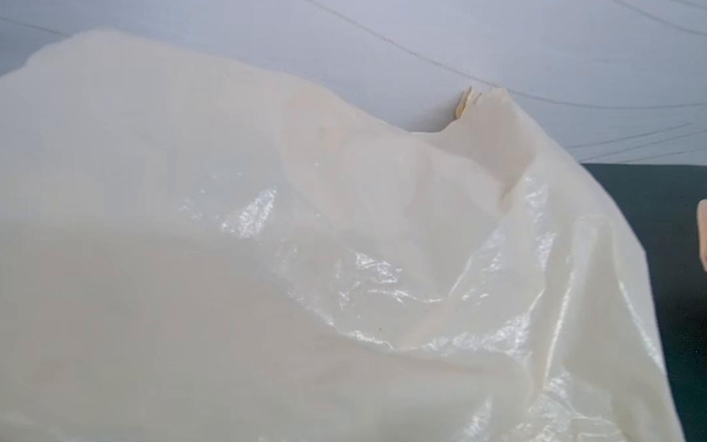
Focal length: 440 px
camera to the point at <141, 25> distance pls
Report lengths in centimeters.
37.7 cm.
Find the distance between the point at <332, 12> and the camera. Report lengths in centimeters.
39.5 cm.
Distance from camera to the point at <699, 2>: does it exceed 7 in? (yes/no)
Yes.
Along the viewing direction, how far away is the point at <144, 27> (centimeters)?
37.8 cm.
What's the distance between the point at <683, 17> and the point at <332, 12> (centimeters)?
33.4 cm.
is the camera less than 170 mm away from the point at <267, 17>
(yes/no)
No.
